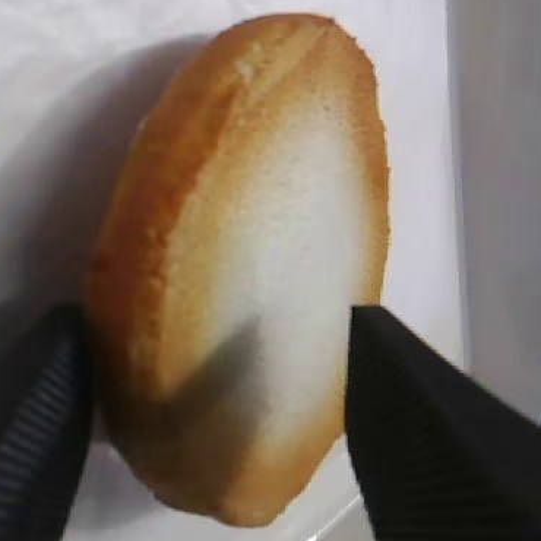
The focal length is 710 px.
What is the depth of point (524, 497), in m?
0.064
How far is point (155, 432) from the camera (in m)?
0.113
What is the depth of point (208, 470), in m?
0.122
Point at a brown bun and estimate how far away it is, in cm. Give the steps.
Location: (241, 243)
Opposite edges: (173, 506), (309, 15)
Span in the image = sqrt((309 - 173)**2 + (506 - 15)**2) = 509 px
Physical span ~ 9.1 cm
Depth = focal length * physical span / span in the image = 710 * 9.1 / 509 = 12.7 cm
